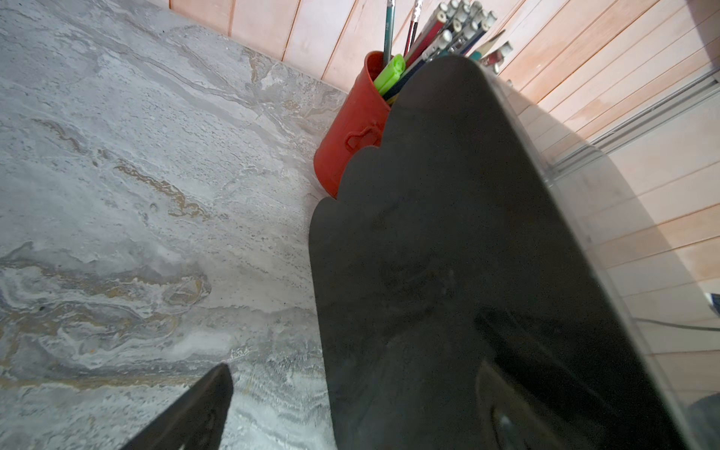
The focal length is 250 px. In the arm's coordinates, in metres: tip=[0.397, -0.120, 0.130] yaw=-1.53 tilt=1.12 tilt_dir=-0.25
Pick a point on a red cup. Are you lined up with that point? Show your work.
Red cup: pixel (350, 128)
Where the gripper would land, going straight down: (272, 387)
Error right in the image ≈ 0.018 m
Error up in the image ≈ 0.188 m
Image right, in the arm's axes = (cos(yaw), sin(yaw)) = (cos(-1.53), sin(-1.53)) = (0.041, -0.999)
Image up, in the arm's axes = (-sin(yaw), cos(yaw)) = (0.999, 0.041)
Move = error right * image right + error up * image up = 0.018 * (0.041, -0.999) + 0.188 * (0.999, 0.041) = (0.189, -0.010) m
Target = tip + move = (0.397, -0.120) + (0.189, -0.010) = (0.586, -0.130) m
Length of the move = sqrt(0.189^2 + (-0.010)^2) = 0.189 m
Lined up (within 0.02 m)? 0.189 >= 0.02, so no
